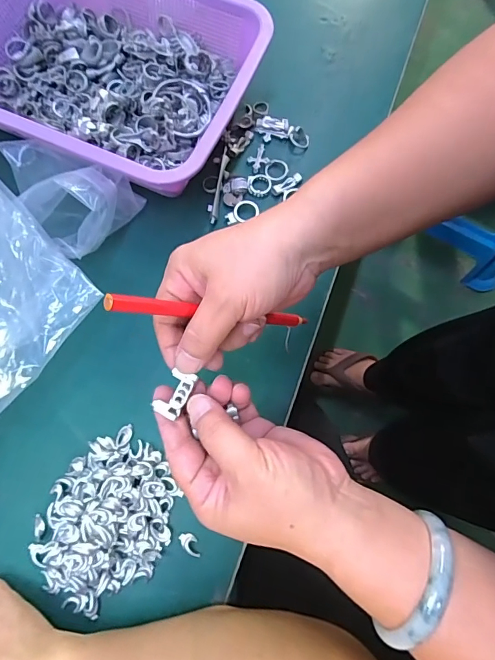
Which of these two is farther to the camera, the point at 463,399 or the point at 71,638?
the point at 463,399

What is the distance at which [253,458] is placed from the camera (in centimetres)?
22.5

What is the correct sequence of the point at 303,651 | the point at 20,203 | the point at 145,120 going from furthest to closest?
1. the point at 145,120
2. the point at 20,203
3. the point at 303,651

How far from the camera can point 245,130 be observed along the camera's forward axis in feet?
1.450

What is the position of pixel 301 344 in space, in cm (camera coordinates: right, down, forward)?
(5.2, 1.2, 40.9)

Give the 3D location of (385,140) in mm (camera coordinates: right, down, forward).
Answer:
(81, -112, 244)

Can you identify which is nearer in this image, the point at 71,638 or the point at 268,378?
the point at 71,638

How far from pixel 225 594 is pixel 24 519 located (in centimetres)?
17.5

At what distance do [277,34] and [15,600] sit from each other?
59.5 centimetres

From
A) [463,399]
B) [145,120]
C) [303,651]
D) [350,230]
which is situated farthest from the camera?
[463,399]

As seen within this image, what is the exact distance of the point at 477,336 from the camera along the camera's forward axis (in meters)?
0.748

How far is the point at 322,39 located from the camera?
473mm

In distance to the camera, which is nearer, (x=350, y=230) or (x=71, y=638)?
(x=350, y=230)

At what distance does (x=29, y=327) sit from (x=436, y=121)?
327 millimetres

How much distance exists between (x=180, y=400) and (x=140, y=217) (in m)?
0.235

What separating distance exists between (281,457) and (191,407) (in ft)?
0.192

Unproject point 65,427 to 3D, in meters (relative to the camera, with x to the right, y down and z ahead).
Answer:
(-0.161, 0.085, 0.370)

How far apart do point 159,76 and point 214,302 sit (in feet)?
1.040

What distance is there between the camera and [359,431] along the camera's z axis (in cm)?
105.2

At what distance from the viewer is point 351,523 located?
22.7cm

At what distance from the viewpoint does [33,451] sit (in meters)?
0.365

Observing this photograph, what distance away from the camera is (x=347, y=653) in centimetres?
29.0

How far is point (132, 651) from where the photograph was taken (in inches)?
11.62
